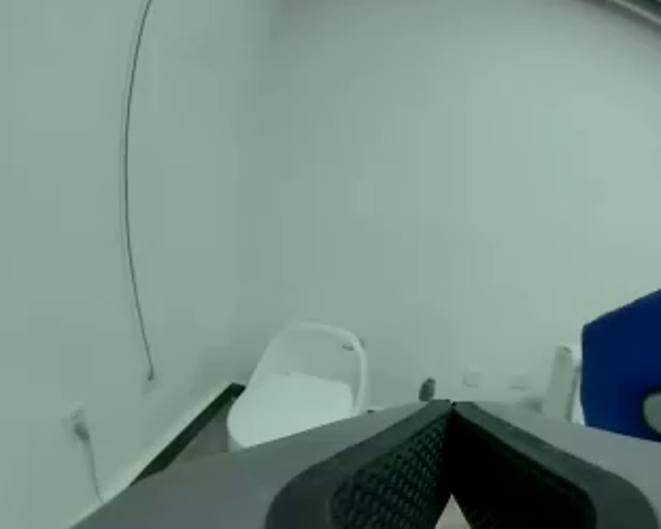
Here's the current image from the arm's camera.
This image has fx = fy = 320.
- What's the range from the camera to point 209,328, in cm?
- About 166.9cm
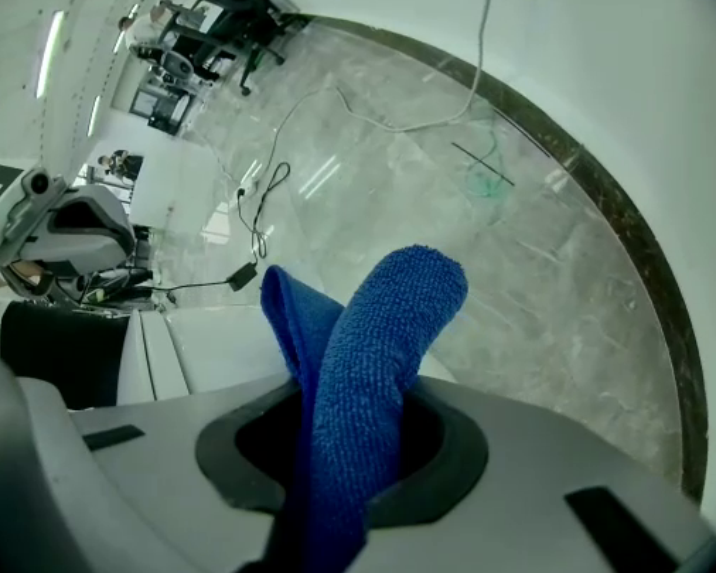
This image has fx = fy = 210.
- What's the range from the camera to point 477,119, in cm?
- About 37.0cm
